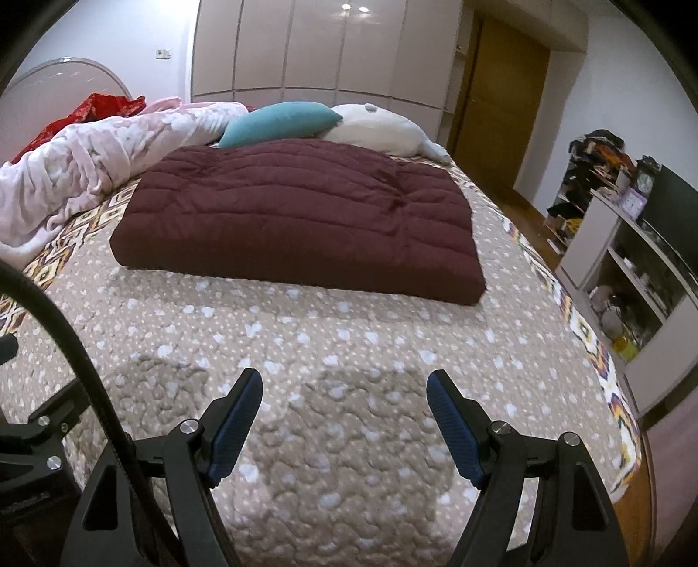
### How far is pixel column 416, row 303 from where the picture was taken?
31.4 cm.

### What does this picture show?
It shows a robotic-style gripper over a bed on which a folded, dark maroon quilted item is lying.

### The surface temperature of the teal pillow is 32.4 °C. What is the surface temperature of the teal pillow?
32.4 °C

### Report the depth value at pixel column 471, row 374.
25.2 cm.

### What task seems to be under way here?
Folding or handling a padded maroon item

### Find out if pixel column 533, row 328 is farther than 52 cm from the camera
Reply YES or NO.
NO.

### in the picture how much farther away the maroon coat at column 301, row 218 is than pixel column 186, row 354
5.6 cm.

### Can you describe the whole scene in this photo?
A bedroom is seen from just above a bed with a patterned, quilted cover, where a folded dark maroon padded item lies in front of a teal pillow and a white plush-looking cushion. Two dark gripper fingers reach in from the bottom edge, and a pale pink blanket is bunched up on the left. Behind the bed are a panelled wall or wardrobe and a brown door, with a cluttered cabinet on the right.

